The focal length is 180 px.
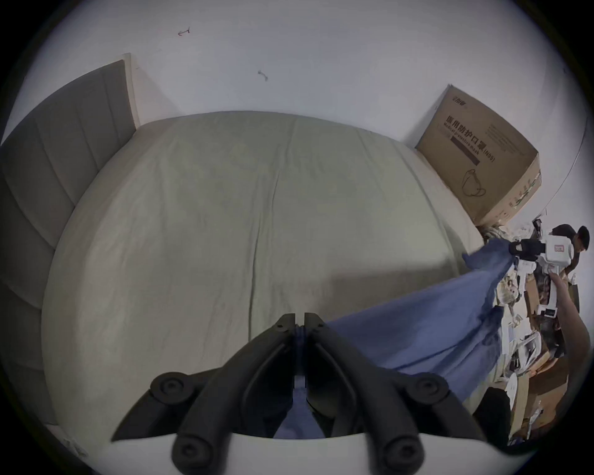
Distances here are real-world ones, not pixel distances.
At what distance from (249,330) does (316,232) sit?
19.1cm

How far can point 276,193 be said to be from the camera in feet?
1.129

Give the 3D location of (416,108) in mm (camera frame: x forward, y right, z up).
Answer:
(624, 627, 683)

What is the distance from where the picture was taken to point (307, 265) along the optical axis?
10.68 inches

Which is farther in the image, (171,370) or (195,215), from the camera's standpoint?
(195,215)

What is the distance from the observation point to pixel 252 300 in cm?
22.6

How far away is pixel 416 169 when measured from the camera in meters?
0.611

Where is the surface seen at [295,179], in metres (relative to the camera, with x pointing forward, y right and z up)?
(0.380, -0.002, 0.129)

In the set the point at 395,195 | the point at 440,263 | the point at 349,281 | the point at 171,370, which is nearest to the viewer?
the point at 171,370

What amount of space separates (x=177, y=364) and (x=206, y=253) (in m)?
0.168

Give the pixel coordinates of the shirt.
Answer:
[419,325]

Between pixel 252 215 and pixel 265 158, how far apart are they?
190 millimetres

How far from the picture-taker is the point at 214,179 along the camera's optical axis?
337 mm

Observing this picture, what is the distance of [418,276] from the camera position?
0.302 metres

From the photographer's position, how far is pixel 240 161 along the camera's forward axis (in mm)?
385

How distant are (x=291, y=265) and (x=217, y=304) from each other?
0.398 feet

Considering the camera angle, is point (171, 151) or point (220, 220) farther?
point (171, 151)

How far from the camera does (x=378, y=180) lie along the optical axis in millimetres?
459
